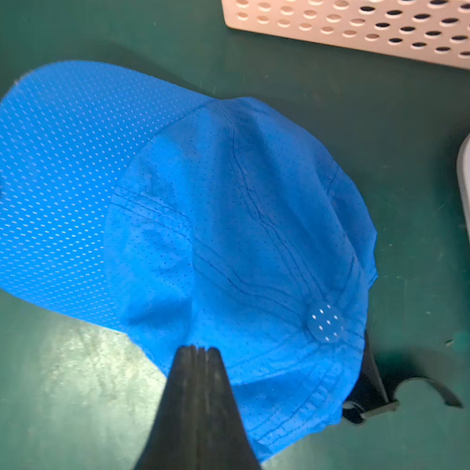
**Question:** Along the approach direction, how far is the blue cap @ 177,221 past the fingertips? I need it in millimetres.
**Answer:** 77 mm.

